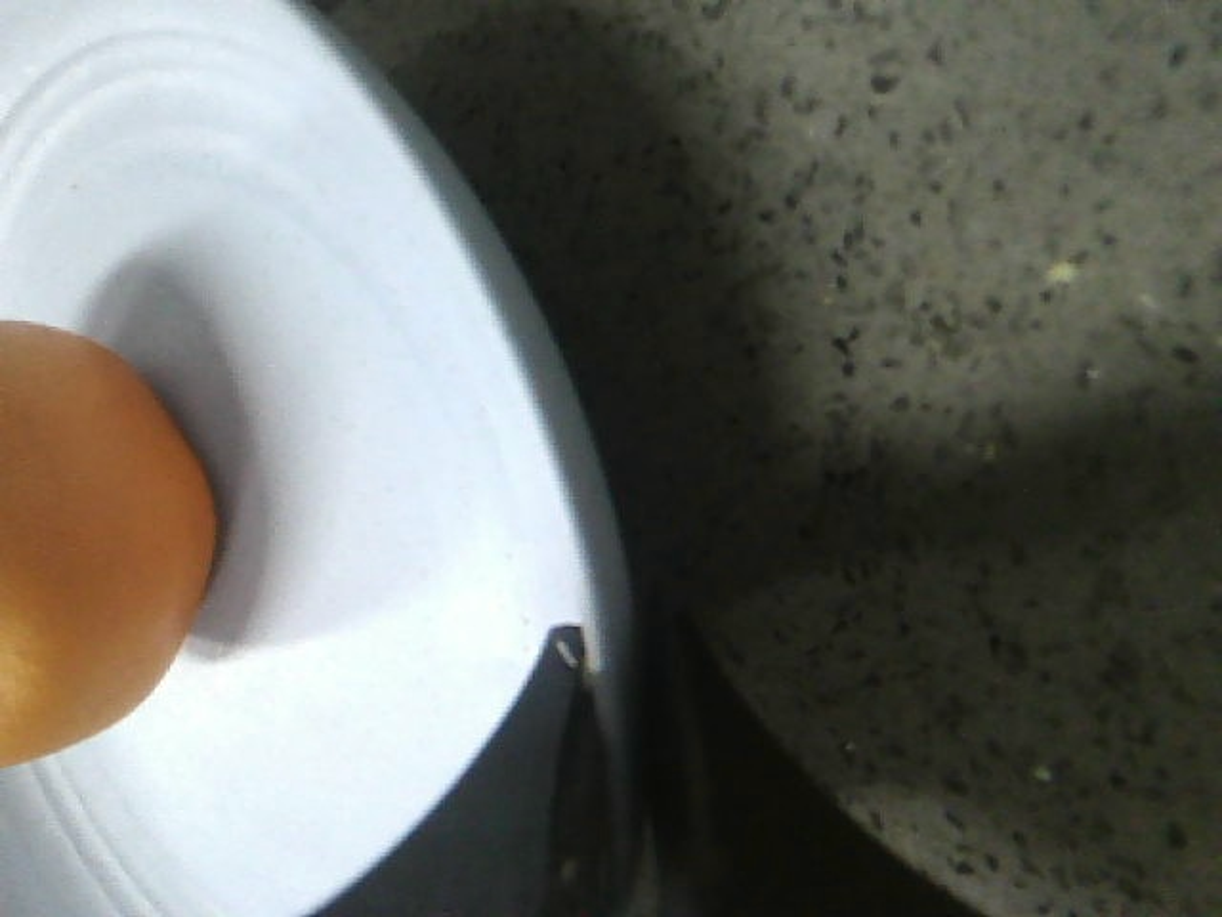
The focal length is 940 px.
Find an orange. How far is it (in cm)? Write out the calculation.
Position in the image: (107, 516)
Endpoints: (107, 350), (107, 725)
Size in the image = 725 - 350 = 375 px
True size ≈ 6.2 cm
Distance from the camera = focal length · true size / size in the image = 940 · 6.2 / 375 = 15.5 cm
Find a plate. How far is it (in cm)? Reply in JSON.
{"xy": [226, 205], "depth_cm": 15.3}
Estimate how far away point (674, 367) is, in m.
0.131
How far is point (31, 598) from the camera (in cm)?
13.6
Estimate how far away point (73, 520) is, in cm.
14.2
